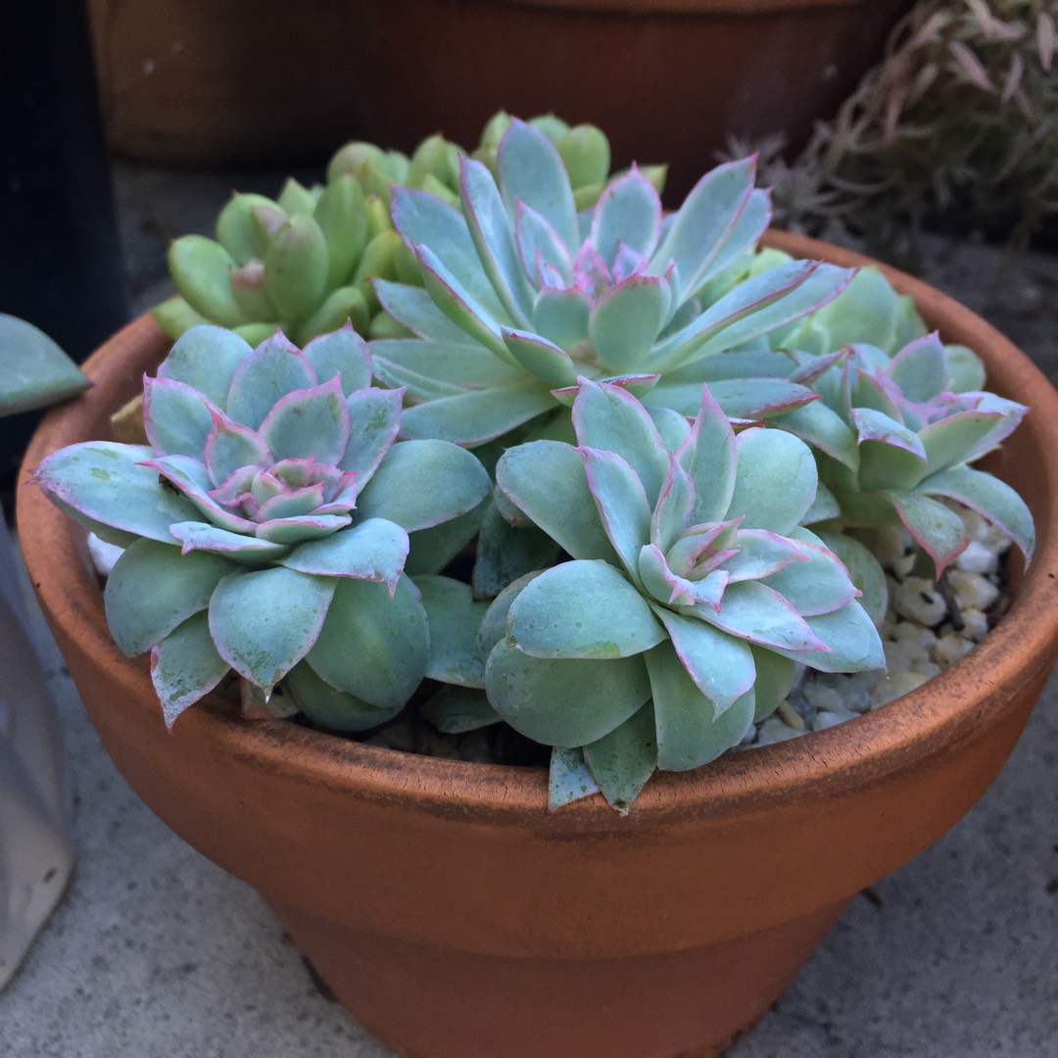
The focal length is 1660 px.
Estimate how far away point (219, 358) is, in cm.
33.4
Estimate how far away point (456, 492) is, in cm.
31.4
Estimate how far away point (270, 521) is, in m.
0.305
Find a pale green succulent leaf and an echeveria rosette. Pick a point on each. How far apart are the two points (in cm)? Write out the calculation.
Pale green succulent leaf: pixel (495, 240), depth ≈ 34.8 cm
Echeveria rosette: pixel (576, 290), depth ≈ 33.2 cm
Offset across the image ≈ 2.1 cm
Depth offset = 34.8 - 33.2 = 1.6 cm
Straight-line distance = sqrt(offset across the image^2 + depth offset^2) = sqrt(2.1^2 + 1.6^2) = 2.6 cm
